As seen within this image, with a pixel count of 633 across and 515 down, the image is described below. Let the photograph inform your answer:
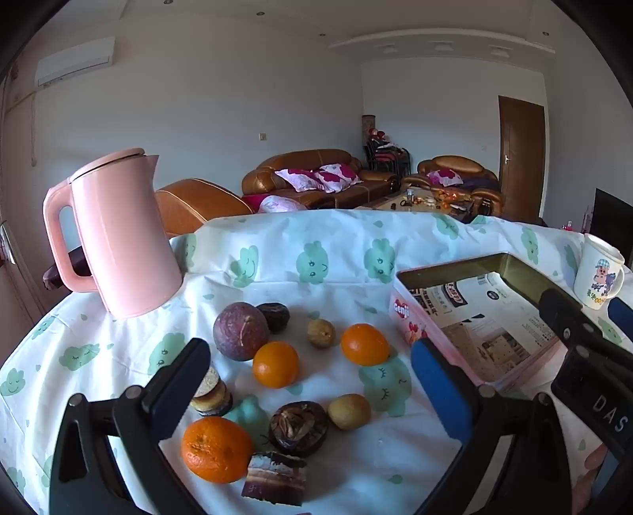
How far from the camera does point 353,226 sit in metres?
0.337

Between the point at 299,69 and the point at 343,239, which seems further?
the point at 299,69

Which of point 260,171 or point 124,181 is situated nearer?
point 124,181

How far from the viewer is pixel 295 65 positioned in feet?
8.146

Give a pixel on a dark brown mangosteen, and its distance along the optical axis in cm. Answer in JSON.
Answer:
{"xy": [299, 427], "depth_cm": 12.7}

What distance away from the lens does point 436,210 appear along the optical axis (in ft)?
5.476

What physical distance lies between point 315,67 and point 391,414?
4.140m

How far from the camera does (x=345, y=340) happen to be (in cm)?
19.1

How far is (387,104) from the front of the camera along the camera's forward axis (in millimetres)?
3577

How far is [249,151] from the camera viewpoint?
249.4cm

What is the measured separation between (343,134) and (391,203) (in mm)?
2527

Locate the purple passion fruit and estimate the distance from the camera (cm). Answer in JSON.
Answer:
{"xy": [240, 330], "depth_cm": 17.8}

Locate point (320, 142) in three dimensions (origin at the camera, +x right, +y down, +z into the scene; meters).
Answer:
(0.168, -1.940, 3.292)

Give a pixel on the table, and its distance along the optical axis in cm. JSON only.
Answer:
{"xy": [356, 253], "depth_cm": 32.6}

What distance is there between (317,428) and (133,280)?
11.30 inches

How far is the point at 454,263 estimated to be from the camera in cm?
24.5

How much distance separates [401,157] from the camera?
361.4cm

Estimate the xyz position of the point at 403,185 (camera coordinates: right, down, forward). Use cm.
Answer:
(139.6, -127.1, 325.6)

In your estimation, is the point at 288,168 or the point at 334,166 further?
the point at 334,166

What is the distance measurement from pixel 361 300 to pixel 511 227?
0.991 feet
